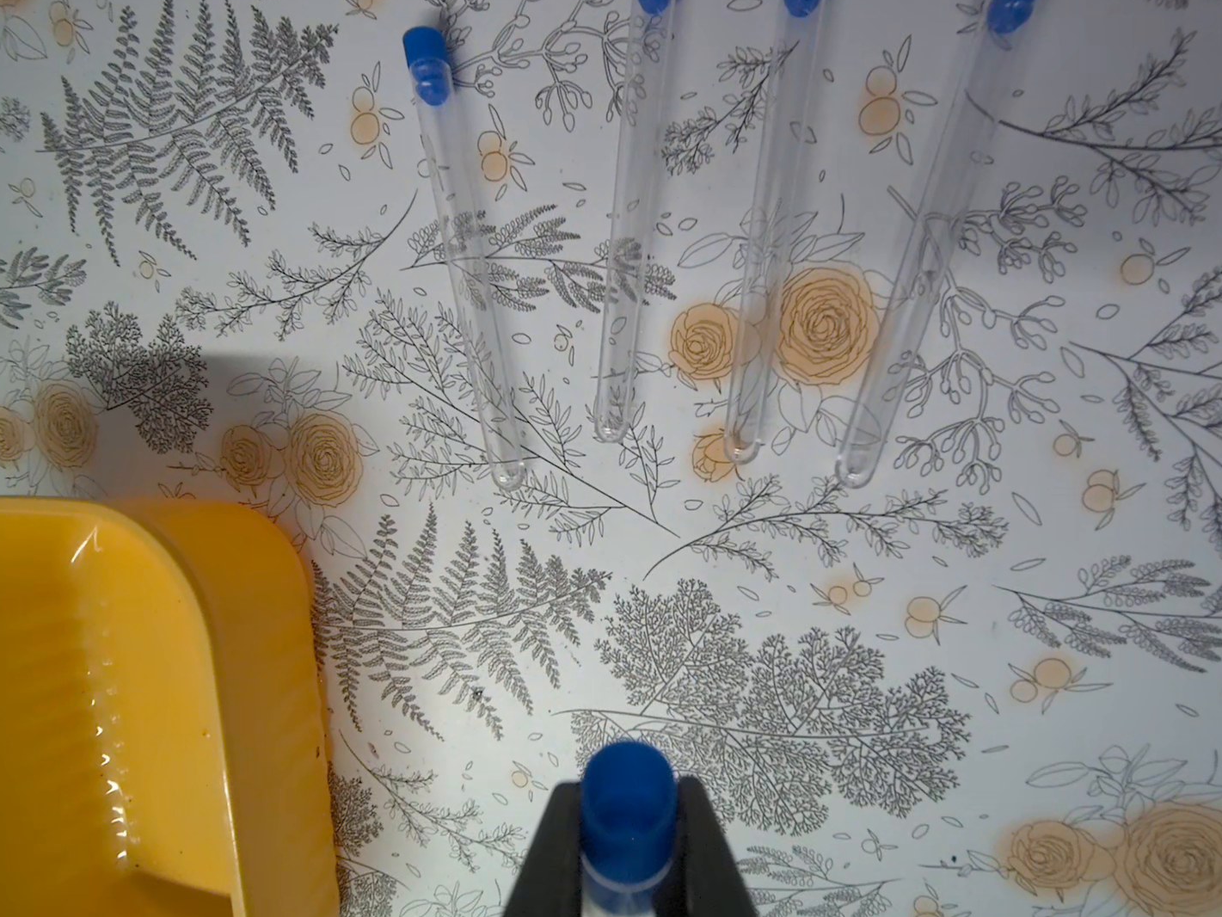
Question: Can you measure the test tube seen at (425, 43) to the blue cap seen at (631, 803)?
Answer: 24.0 centimetres

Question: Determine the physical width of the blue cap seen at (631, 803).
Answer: 1.3 centimetres

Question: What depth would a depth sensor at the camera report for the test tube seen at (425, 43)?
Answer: 20.9 centimetres

